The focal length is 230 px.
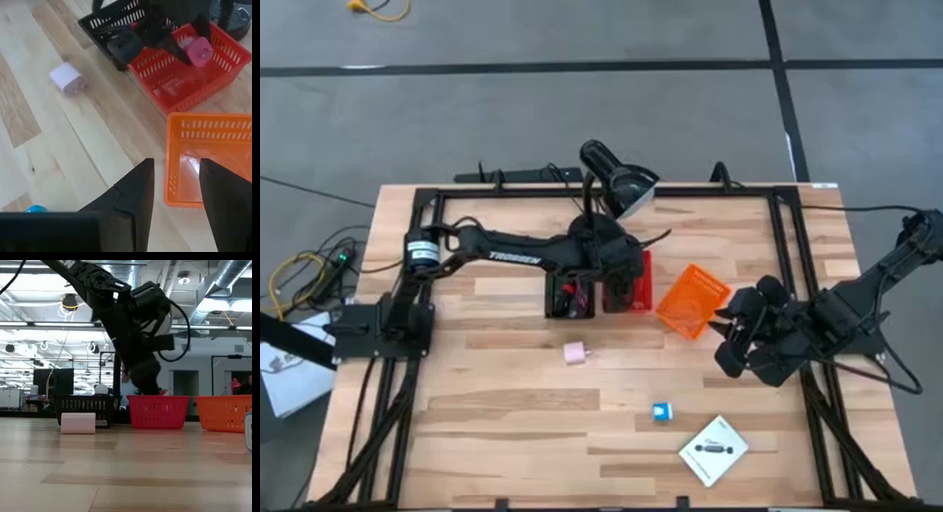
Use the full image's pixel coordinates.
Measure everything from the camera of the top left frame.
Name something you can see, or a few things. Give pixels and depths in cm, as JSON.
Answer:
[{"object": "orange bin", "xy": [239, 157], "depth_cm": 29.5}, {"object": "charger", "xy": [199, 50], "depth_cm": 30.8}]

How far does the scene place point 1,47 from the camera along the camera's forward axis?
487mm

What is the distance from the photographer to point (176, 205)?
236 millimetres

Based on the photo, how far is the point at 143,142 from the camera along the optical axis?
1.102ft

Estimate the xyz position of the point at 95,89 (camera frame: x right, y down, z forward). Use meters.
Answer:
(-0.050, -0.062, 0.396)

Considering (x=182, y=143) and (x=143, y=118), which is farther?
(x=143, y=118)

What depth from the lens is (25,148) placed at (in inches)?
14.47

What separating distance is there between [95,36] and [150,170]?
381 millimetres

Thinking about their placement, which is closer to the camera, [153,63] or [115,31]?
[153,63]

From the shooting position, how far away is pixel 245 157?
29.4 centimetres

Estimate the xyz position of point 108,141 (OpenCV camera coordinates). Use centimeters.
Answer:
(-2.6, 2.3, 34.7)

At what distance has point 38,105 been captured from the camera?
40.1cm

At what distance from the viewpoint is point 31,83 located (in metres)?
0.427

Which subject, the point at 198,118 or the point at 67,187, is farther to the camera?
the point at 67,187

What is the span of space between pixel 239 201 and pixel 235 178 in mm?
16

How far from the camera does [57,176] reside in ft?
1.105

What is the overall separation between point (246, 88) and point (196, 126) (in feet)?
0.425

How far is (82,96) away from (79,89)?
1.3cm
